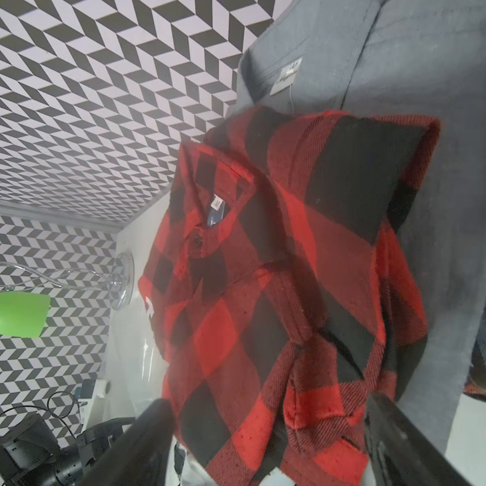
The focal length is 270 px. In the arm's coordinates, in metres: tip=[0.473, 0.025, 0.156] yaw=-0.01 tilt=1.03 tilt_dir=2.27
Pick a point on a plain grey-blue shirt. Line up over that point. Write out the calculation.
Plain grey-blue shirt: pixel (431, 84)
Going straight down, the gripper lands at: (328, 386)
Offset right in the image: about 0.056 m
Offset up in the image: about 0.123 m
Image right, in the arm's axes = (cos(yaw), sin(yaw)) = (cos(-0.01), sin(-0.01)) = (1.000, -0.010)
Image up, in the arm's axes = (-sin(yaw), cos(yaw)) = (0.010, 1.000)
Move = offset right * image right + offset up * image up = 0.056 * (1.000, -0.010) + 0.123 * (0.010, 1.000) = (0.057, 0.122) m
New position = tip + move = (0.473, 0.025) + (0.057, 0.122) = (0.530, 0.147) m
Length of the move = sqrt(0.057^2 + 0.122^2) = 0.135 m
Lined up to begin with (within 0.02 m)? 0.135 >= 0.02, so no
